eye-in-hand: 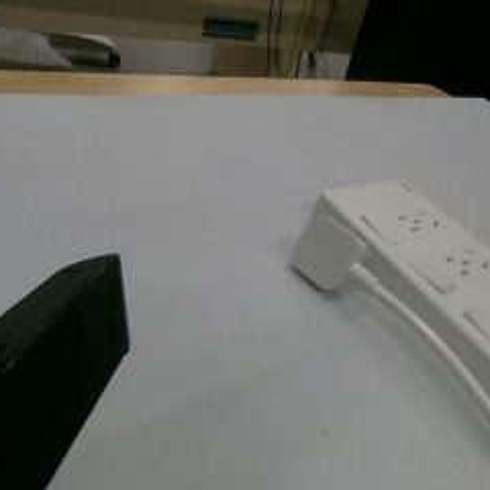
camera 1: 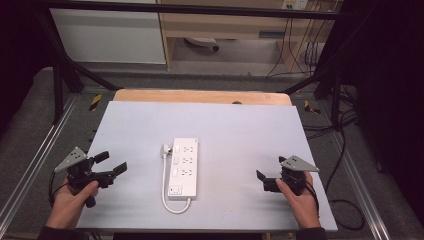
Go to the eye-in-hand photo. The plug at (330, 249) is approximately 0.035 m in width.
